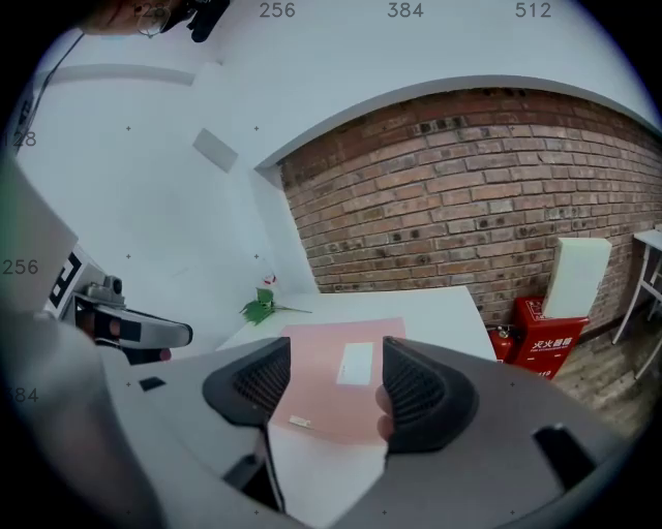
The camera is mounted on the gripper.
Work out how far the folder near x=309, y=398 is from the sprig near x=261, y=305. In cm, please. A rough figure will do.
Around 47 centimeters, point to point.
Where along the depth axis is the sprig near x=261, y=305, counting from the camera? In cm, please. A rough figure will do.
Looks like 59 centimeters.
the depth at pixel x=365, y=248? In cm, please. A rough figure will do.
I'd estimate 73 centimeters.
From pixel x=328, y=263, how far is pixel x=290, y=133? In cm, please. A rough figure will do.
Approximately 65 centimeters.
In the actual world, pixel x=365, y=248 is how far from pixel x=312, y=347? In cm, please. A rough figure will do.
53 centimeters or so.
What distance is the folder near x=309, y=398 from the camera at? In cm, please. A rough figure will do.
I'd say 20 centimeters.
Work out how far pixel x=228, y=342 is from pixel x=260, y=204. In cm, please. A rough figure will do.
Around 62 centimeters, point to point.
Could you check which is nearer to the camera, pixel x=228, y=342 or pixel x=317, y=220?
Pixel x=228, y=342 is in front.
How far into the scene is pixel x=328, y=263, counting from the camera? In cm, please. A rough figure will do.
About 85 centimeters.
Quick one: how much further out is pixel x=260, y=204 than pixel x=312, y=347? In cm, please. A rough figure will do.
37 centimeters behind.
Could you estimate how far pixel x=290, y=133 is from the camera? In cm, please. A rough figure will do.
51 centimeters.
